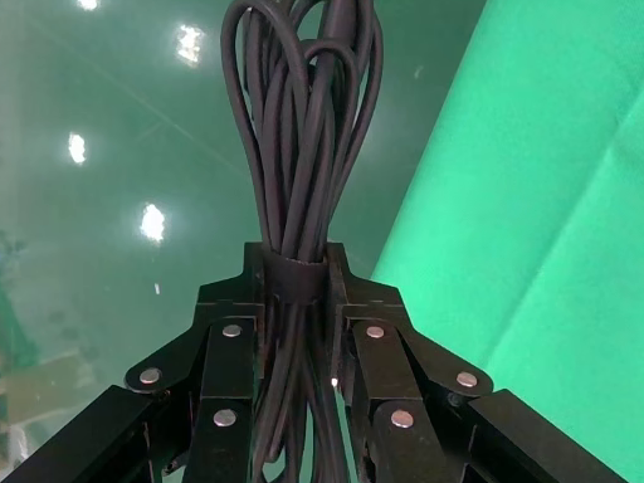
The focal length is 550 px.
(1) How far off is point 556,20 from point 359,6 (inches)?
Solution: Around 11 in.
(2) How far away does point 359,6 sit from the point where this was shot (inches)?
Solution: Maybe 6 in.
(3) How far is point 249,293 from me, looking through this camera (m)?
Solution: It's roughly 0.14 m from the lens.
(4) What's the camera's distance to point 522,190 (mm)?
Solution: It's 395 mm away.
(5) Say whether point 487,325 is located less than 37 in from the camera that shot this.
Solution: Yes.
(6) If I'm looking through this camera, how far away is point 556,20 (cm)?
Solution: That's 36 cm.
